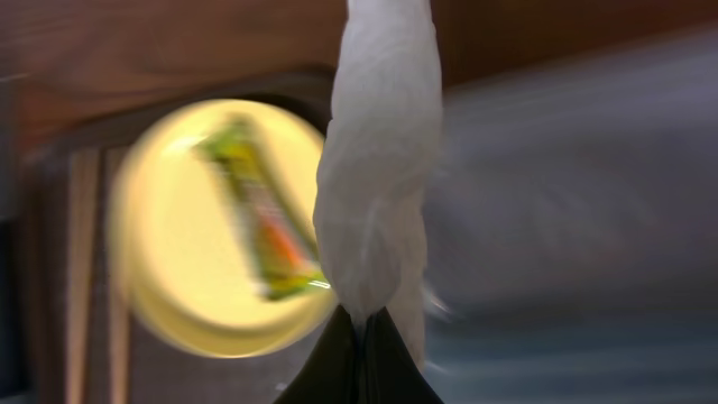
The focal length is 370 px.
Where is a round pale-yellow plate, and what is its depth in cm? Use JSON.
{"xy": [183, 269], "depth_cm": 28.4}
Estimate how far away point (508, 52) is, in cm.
25.0
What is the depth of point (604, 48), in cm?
23.8
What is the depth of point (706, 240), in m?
0.221
